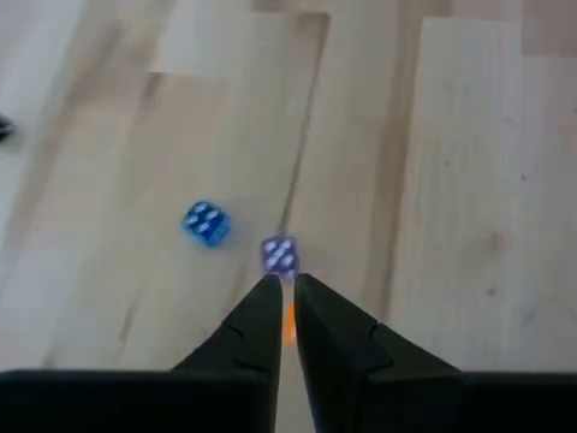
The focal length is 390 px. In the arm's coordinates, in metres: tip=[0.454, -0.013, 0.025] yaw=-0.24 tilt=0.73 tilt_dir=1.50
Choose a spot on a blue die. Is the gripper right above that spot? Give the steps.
Blue die: pixel (206, 220)
Where the gripper would land: (297, 309)
Error right in the image ≈ -0.034 m
Error up in the image ≈ 0.034 m
Image right, in the arm's axes = (cos(yaw), sin(yaw)) = (cos(-0.24), sin(-0.24)) = (0.971, -0.238)
Image up, in the arm's axes = (-sin(yaw), cos(yaw)) = (0.238, 0.971)
Move = error right * image right + error up * image up = -0.034 * (0.971, -0.238) + 0.034 * (0.238, 0.971) = (-0.025, 0.041) m
New position = tip + move = (0.454, -0.013) + (-0.025, 0.041) = (0.429, 0.028) m
Length of the move = sqrt((-0.025)^2 + 0.041^2) = 0.048 m
Lined up (within 0.02 m)? 0.048 >= 0.02, so no
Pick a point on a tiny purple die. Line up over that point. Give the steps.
Tiny purple die: pixel (278, 247)
Where the gripper would land: (297, 309)
Error right in the image ≈ -0.005 m
Error up in the image ≈ 0.021 m
Image right, in the arm's axes = (cos(yaw), sin(yaw)) = (cos(-0.24), sin(-0.24)) = (0.971, -0.238)
Image up, in the arm's axes = (-sin(yaw), cos(yaw)) = (0.238, 0.971)
Move = error right * image right + error up * image up = -0.005 * (0.971, -0.238) + 0.021 * (0.238, 0.971) = (0.000, 0.022) m
New position = tip + move = (0.454, -0.013) + (0.000, 0.022) = (0.454, 0.009) m
Length of the move = sqrt(0.000^2 + 0.022^2) = 0.022 m
Lined up to begin with (within 0.02 m)? 0.022 >= 0.02, so no
